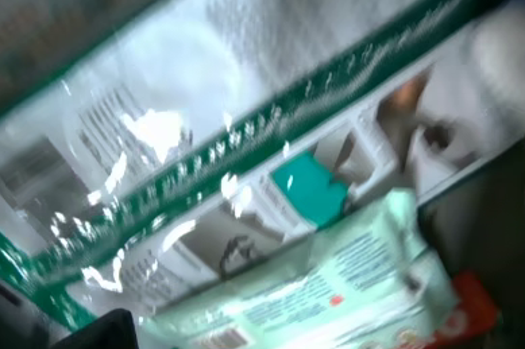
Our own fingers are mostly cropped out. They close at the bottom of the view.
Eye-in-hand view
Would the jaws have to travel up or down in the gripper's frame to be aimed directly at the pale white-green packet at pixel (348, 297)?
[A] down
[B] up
[A]

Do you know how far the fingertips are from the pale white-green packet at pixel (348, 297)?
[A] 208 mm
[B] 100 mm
[B]

